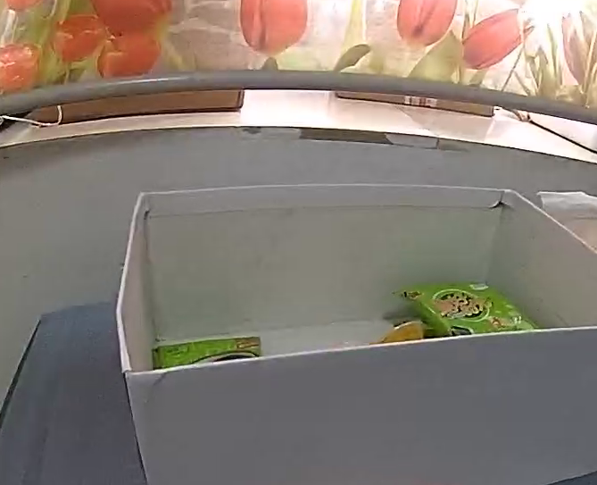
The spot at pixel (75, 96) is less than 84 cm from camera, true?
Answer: yes
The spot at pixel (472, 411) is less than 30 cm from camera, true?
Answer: yes
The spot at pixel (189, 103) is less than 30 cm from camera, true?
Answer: no
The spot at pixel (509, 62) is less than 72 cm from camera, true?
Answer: yes
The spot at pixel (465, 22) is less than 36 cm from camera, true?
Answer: no
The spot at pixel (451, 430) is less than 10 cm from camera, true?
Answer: no
